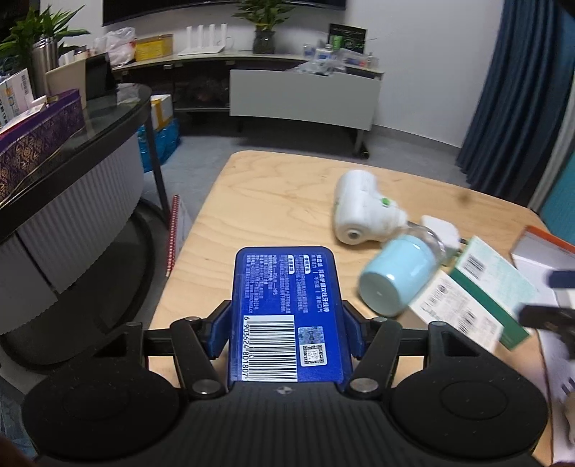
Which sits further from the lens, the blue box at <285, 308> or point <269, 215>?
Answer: point <269, 215>
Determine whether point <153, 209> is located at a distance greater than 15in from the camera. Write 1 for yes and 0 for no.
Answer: 1
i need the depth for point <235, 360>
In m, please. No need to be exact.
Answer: 0.11m
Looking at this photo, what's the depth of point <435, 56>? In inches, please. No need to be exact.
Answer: 38in
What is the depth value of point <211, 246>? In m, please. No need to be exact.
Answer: 0.21m
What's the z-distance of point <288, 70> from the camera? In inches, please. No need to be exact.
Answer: 34in
